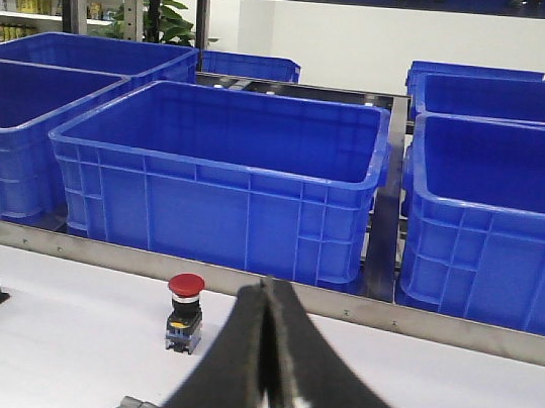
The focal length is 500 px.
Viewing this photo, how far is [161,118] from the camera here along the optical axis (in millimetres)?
917

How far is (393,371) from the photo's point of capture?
0.551 m

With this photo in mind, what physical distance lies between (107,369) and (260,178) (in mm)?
263

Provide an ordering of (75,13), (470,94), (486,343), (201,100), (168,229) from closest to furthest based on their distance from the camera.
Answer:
(486,343), (168,229), (201,100), (470,94), (75,13)

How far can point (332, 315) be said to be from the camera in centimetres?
63.5

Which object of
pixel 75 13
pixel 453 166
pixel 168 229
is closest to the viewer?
pixel 168 229

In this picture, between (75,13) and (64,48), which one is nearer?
(64,48)

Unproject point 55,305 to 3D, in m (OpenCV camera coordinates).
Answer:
(-0.261, 0.122, 0.599)

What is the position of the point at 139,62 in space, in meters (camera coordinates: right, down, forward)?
(-0.337, -0.358, 1.237)

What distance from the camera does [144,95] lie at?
86.6cm

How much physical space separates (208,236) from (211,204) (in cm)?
4.9

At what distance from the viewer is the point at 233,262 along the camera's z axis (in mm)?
661

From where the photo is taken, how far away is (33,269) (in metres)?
0.675

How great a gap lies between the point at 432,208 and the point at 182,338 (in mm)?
305

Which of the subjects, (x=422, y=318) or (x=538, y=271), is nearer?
(x=538, y=271)

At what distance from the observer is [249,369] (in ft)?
0.260

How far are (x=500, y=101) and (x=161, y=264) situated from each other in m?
0.828

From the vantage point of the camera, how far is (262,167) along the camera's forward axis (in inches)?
36.23

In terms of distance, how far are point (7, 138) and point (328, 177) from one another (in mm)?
517

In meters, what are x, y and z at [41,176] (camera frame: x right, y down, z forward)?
(-0.340, -0.041, 0.727)

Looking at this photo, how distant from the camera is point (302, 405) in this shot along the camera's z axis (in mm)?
69

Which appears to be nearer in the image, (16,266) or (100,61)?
(16,266)

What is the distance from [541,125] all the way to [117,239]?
2.206ft
